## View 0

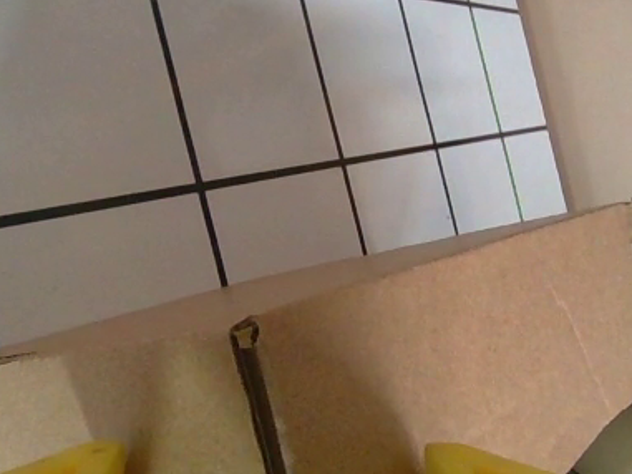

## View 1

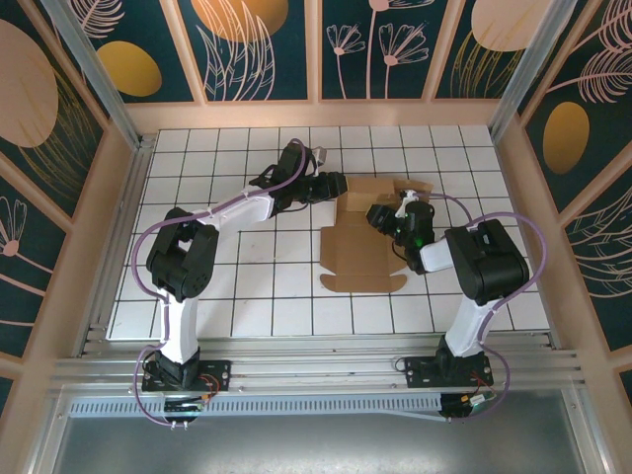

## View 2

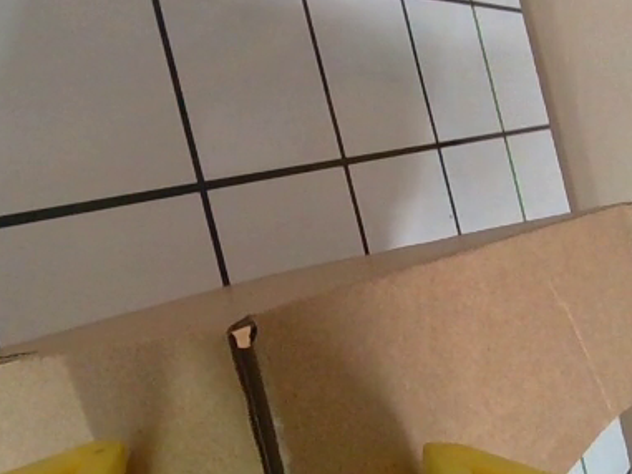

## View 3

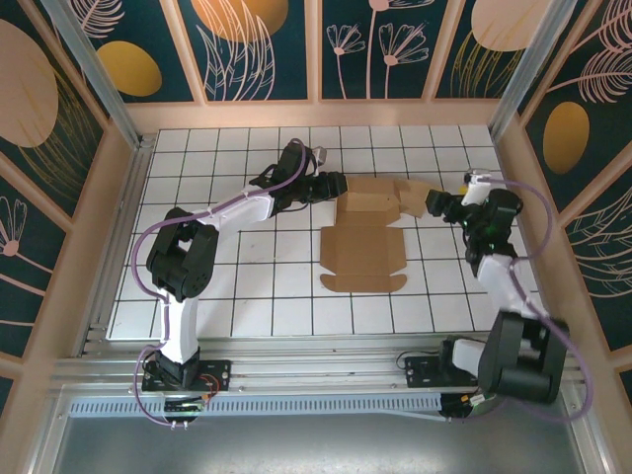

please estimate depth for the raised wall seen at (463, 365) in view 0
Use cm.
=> 10.8 centimetres.
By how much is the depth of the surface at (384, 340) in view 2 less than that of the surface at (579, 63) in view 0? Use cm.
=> 49.1 centimetres.
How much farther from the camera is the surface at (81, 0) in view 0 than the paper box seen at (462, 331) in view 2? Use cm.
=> 12.8 centimetres.
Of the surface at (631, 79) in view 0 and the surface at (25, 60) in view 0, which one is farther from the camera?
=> The surface at (631, 79) in view 0.
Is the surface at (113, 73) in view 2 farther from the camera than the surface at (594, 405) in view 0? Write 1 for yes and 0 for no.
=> 1
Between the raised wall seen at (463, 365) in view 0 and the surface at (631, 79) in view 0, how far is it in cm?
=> 53.7 centimetres.
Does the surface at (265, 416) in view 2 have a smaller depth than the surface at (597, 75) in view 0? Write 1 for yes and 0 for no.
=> 1
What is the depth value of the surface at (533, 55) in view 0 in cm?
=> 58.6 centimetres.
